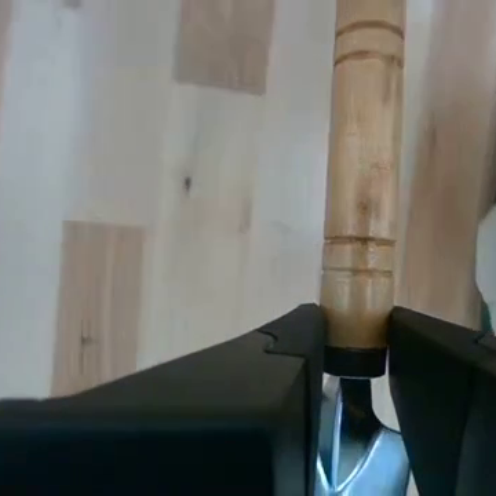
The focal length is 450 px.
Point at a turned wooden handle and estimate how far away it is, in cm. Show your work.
Pixel: (369, 35)
Endpoints: (328, 174), (397, 177)
Apparent size = sqrt((397 - 328)^2 + (177 - 174)^2) = 69 px
True size: about 1.5 cm
Distance = focal length * true size / apparent size = 450 * 1.5 / 69 = 9.8 cm
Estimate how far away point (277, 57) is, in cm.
23.1
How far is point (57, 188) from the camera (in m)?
0.214
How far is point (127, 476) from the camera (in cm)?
3.4
